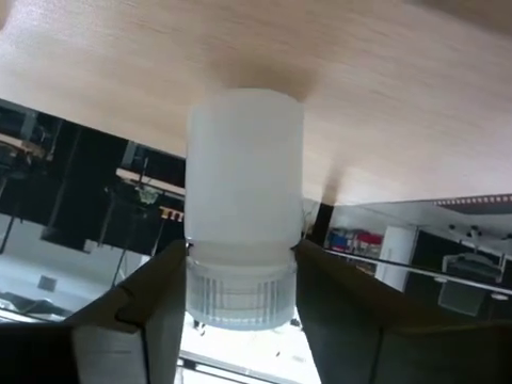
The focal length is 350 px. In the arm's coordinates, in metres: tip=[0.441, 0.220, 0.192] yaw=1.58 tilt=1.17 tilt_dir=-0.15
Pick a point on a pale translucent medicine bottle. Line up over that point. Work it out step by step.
Pale translucent medicine bottle: at (242, 203)
Going straight down, the gripper lands at: (288, 117)
Gap right in the picture ≈ -0.005 m
Gap up in the picture ≈ 0.015 m, after correcting for the viewing angle (in raw pixels, the point is below the landing spot)
Picture right, in the arm's axes = (cos(yaw), sin(yaw)) = (cos(1.58), sin(1.58)) = (-0.009, 1.000)
Picture up, in the arm's axes = (-sin(yaw), cos(yaw)) = (-1.000, -0.009)
Move = gap right · picture right + gap up · picture up = -0.005 · (-0.009, 1.000) + 0.015 · (-1.000, -0.009) = (-0.015, -0.005) m
New position = tip + move = (0.441, 0.220) + (-0.015, -0.005) = (0.426, 0.215) m
Length of the move = √((-0.015)² + (-0.005)²) = 0.016 m
Lined up to begin with (within 0.02 m)? 0.016 < 0.02, so yes
